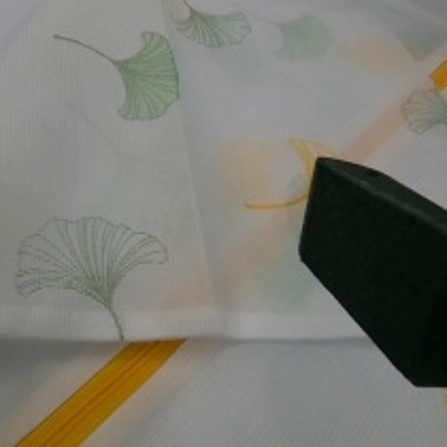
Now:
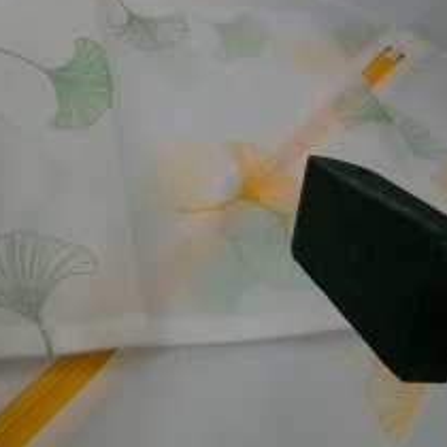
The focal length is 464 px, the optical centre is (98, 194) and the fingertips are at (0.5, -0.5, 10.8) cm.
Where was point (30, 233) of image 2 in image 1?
[101, 219]
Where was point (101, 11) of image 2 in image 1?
[165, 7]
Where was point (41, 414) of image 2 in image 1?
[112, 398]
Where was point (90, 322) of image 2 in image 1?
[160, 310]
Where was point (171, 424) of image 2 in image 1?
[242, 418]
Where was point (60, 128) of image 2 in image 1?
[129, 119]
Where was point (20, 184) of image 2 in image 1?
[90, 171]
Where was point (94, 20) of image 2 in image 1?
[159, 15]
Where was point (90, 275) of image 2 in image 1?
[160, 264]
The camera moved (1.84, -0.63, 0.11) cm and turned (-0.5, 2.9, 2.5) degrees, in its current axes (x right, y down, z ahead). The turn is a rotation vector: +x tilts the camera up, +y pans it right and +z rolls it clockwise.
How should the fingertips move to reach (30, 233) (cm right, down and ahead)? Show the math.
In image 1: (101, 219)
Lens distortion: small
With the camera's turn undone = (101, 219) rotated by (0.5, -2.9, -2.5) degrees = (79, 215)
Disparity in x = 79 - 30 = 49 px
Pixels from centre = 79 - 98 = -19 px
Depth = (focal length * move right - pixels from centre * move ahead) / disparity = (464 * 1.84 - (-19) * 0.11) / 49 = (853.76 - (-2.09)) / 49 = 855.85 / 49 = 17.5 cm
Right of the camera = (x - centre x) * depth / focal length = (30 - 98) * 17.5 / 464 = -2.6 cm
Down from the camera = (y - centre y) * depth / focal length = (233 - 194) * 17.5 / 464 = 1.5 cm
From the fingertips = (right, down, depth) - fingertips = (-2.6, 1.5, 17.5) - (0.5, -0.5, 10.8) = (-3.1, 2.0, 6.7) cm
Between the fingers? no
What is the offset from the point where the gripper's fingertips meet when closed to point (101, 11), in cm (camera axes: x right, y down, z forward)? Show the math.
In image 1: (165, 7)
Lens distortion: small
With the camera's turn undone = (165, 7) rotated by (0.5, -2.9, -2.5) degrees = (133, 1)
Disparity in x = 133 - 101 = 32 px
Pixels from centre = 133 - 98 = 35 px
Depth = (focal length * move right - pixels from centre * move ahead) / disparity = (464 * 1.84 - 35 * 0.11) / 32 = (853.76 - 3.85) / 32 = 849.91 / 32 = 26.6 cm
Right of the camera = (x - centre x) * depth / focal length = (101 - 98) * 26.6 / 464 = 0.2 cm
Down from the camera = (y - centre y) * depth / focal length = (11 - 194) * 26.6 / 464 = -10.5 cm
From the fingertips = (right, down, depth) - fingertips = (0.2, -10.5, 26.6) - (0.5, -0.5, 10.8) = (-0.3, -10.0, 15.8) cm
Between the fingers? no
